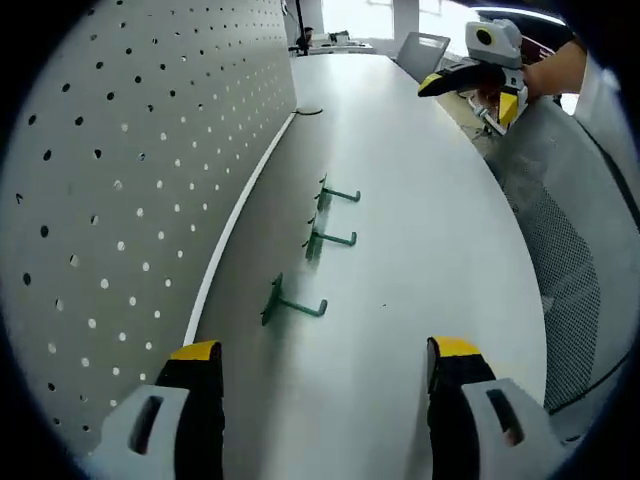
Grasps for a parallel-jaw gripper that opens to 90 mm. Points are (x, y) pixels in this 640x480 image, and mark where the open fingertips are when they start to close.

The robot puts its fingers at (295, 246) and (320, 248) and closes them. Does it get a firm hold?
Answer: Yes

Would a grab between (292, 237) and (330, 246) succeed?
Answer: Yes

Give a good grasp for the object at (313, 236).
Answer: [[288, 236], [337, 238]]

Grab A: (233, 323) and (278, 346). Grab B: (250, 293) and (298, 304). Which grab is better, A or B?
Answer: B

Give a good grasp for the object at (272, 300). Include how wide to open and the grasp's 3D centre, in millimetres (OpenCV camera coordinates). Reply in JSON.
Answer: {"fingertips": [[260, 295], [287, 305]], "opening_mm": 26, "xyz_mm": [-40, 46, 166]}

